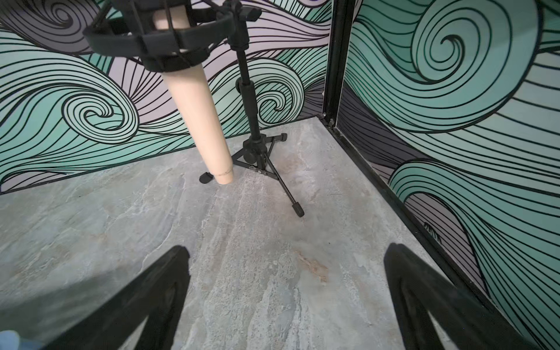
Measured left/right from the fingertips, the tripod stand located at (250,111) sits 51 mm to the left.
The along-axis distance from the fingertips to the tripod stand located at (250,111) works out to 232 mm.
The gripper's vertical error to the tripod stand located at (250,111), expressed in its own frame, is 35 mm up.
